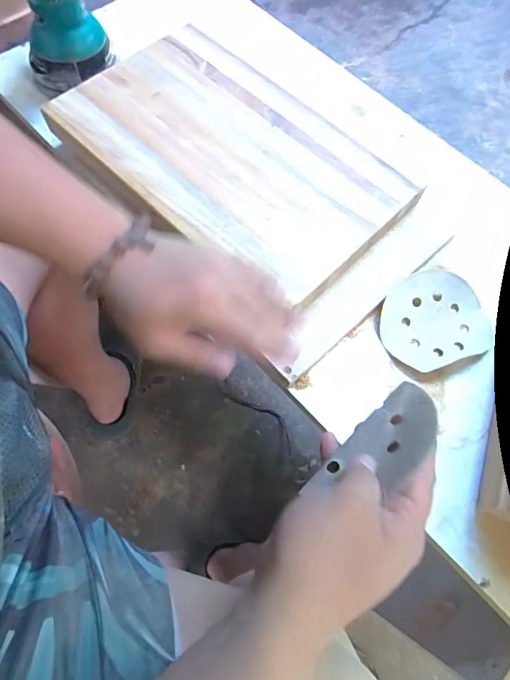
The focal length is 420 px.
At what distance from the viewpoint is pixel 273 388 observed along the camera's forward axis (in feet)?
3.12

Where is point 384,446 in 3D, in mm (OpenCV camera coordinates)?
(95, 78, 305)

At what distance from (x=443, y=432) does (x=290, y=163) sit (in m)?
0.33

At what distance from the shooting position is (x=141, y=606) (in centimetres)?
31.3

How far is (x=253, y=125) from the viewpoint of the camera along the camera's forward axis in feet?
1.59

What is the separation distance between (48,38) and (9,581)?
23.08 inches

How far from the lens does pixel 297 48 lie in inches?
24.97

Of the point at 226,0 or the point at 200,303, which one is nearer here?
the point at 200,303

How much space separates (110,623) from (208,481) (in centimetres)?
59.5

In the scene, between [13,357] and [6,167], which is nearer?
[6,167]

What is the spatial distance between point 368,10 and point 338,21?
0.477ft

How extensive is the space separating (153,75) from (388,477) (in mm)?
522

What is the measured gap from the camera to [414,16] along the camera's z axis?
1531 mm

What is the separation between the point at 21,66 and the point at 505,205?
0.69 meters

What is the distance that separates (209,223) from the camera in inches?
16.91

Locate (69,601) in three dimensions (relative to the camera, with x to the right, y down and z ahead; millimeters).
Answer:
(-133, 188, 299)

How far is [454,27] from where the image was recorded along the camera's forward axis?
5.056 ft

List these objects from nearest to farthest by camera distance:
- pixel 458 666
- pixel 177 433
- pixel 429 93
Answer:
1. pixel 458 666
2. pixel 177 433
3. pixel 429 93

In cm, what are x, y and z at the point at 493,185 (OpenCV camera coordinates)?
(30.8, -20.0, 53.6)

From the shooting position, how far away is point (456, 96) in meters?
1.39

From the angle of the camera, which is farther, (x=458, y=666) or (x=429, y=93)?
(x=429, y=93)

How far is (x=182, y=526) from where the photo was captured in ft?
2.76

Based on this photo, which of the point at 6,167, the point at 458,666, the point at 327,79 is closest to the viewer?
the point at 6,167
